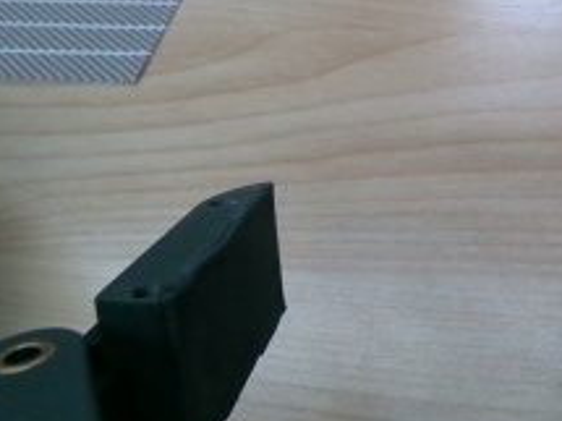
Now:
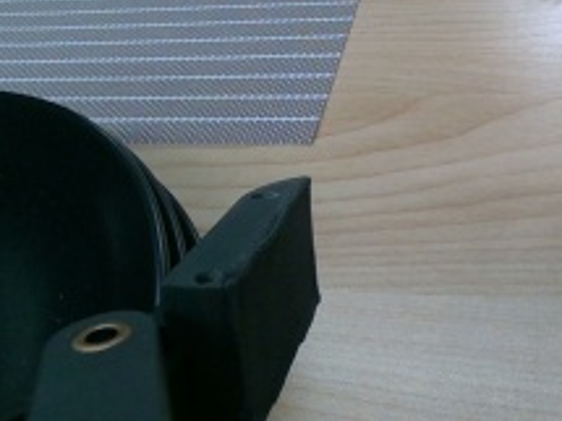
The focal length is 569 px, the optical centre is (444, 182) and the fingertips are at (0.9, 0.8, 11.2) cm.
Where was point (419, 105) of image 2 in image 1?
[272, 41]
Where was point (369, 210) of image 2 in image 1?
[192, 164]
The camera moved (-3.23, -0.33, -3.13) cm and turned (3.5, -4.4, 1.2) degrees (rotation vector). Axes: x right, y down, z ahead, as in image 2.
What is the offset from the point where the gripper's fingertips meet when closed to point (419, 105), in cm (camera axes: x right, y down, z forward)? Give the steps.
Same point in image 1: (272, 41)
Lens distortion: small
Corrected for the turn = (272, 41) rotated by (-3.5, 4.4, -1.2) degrees = (318, 83)
Parallax in x = 318 - 419 = -101 px
Pixels from centre = 318 - 444 = -126 px
Depth = (focal length * move right - pixels from centre * move ahead) / parallax = (569 * (-3.23) - (-126) * (-3.13)) / (-101) = (-1837.87 - 394.38) / (-101) = -2232.25 / (-101) = 22.1 cm
Right of the camera = (x - centre x) * depth / focal length = (419 - 444) * 22.1 / 569 = -1.0 cm
Down from the camera = (y - centre y) * depth / focal length = (105 - 182) * 22.1 / 569 = -3.0 cm
Offset = (right, down, depth) - fingertips = (-1.0, -3.0, 22.1) - (0.9, 0.8, 11.2) = (-1.9, -3.8, 10.9) cm
Is that point where the fingertips would close? no
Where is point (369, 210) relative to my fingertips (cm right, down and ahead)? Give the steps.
Same point in image 1: (192, 164)
Lens distortion: small
Corrected for the turn = (192, 164) rotated by (-3.5, 4.4, -1.2) degrees = (243, 203)
Parallax in x = 243 - 369 = -126 px
Pixels from centre = 243 - 444 = -201 px
Depth = (focal length * move right - pixels from centre * move ahead) / parallax = (569 * (-3.23) - (-201) * (-3.13)) / (-126) = (-1837.87 - 629.13) / (-126) = -2467 / (-126) = 19.6 cm
Right of the camera = (x - centre x) * depth / focal length = (369 - 444) * 19.6 / 569 = -2.6 cm
Down from the camera = (y - centre y) * depth / focal length = (210 - 182) * 19.6 / 569 = 1.0 cm
Offset = (right, down, depth) - fingertips = (-2.6, 1.0, 19.6) - (0.9, 0.8, 11.2) = (-3.5, 0.2, 8.4) cm
Is that point where the fingertips would close? no
